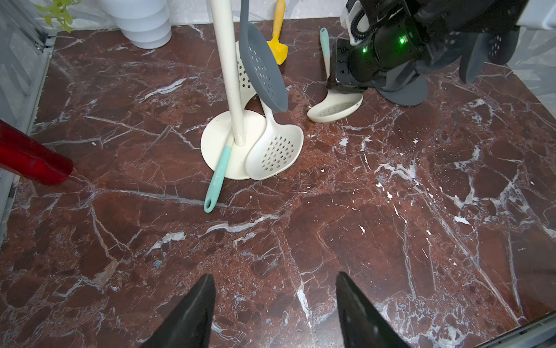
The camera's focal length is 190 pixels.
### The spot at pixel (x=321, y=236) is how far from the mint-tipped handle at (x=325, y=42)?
41.2 cm

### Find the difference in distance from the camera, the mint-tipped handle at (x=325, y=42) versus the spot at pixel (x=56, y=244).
18.7 cm

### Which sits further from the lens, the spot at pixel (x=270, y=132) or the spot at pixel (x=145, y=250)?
the spot at pixel (x=270, y=132)

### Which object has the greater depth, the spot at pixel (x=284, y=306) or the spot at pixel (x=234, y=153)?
the spot at pixel (x=234, y=153)

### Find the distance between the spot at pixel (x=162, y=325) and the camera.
6.4 cm

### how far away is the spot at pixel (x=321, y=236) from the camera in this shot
31.3 cm

